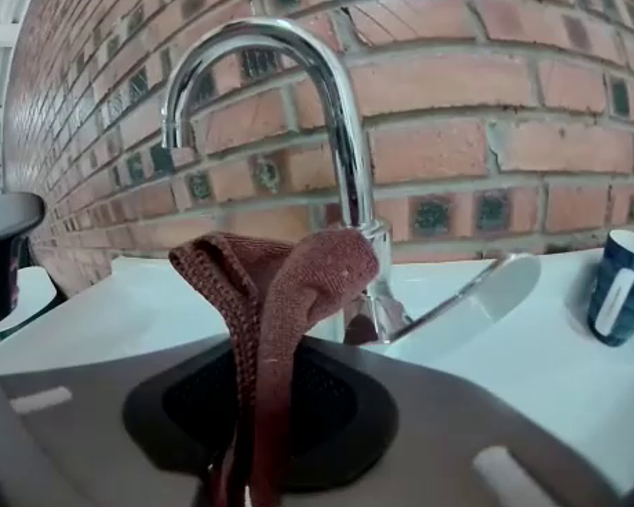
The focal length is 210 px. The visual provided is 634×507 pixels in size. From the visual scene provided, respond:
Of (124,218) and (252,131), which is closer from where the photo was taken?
(252,131)

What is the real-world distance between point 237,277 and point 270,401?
0.059 metres

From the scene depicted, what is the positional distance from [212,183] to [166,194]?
0.320 feet

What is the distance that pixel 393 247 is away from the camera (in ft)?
0.717

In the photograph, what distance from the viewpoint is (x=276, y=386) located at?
0.085 m

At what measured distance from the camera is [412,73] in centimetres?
14.2

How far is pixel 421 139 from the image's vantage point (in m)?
0.168

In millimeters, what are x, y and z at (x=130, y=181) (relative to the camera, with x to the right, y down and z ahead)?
(-315, -121, 252)

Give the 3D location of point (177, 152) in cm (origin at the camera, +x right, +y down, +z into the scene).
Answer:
(-18.1, -13.4, 21.4)

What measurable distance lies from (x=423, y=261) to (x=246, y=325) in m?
0.197

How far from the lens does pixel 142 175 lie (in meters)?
0.241

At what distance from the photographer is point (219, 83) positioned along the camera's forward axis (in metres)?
0.168

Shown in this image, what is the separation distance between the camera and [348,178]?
12.8 centimetres

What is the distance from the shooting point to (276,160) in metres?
0.201

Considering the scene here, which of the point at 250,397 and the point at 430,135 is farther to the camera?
the point at 430,135

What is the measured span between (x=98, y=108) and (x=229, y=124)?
32.7 centimetres

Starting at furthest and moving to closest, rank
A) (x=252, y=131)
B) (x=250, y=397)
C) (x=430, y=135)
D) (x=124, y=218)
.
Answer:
(x=124, y=218)
(x=252, y=131)
(x=430, y=135)
(x=250, y=397)

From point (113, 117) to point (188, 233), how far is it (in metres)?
0.258

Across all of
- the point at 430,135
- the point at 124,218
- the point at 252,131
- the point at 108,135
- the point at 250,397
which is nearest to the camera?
the point at 250,397

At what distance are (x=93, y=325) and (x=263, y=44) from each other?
44.2 cm

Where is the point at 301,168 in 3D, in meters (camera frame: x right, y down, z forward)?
(-0.014, -0.086, 0.201)

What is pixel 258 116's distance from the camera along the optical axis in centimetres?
18.2

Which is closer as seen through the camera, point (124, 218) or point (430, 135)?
point (430, 135)
